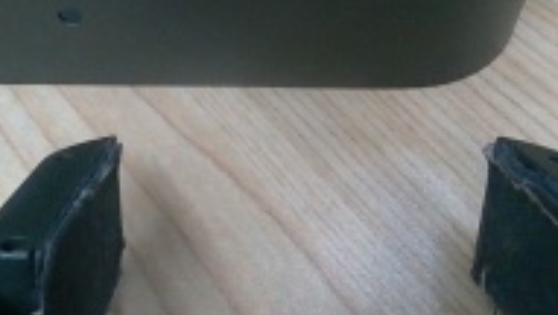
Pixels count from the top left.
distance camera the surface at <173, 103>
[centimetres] 12.4 centimetres
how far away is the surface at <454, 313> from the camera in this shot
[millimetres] 106 millimetres
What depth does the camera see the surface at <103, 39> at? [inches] 4.5 inches
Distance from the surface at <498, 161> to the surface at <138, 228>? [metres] 0.060 metres
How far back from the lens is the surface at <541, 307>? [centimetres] 7.8 centimetres
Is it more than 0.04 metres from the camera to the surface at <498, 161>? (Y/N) Y
